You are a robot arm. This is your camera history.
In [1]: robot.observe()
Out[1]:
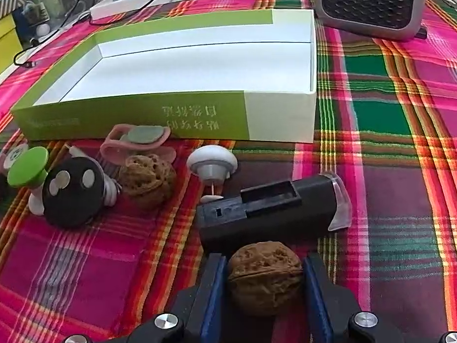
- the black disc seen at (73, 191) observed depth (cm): 14.6
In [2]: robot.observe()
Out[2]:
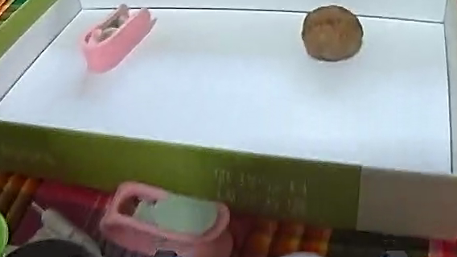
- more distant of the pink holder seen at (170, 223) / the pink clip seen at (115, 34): pink clip
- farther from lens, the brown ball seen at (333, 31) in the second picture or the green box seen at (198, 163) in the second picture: brown ball
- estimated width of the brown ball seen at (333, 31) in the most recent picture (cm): 3.0
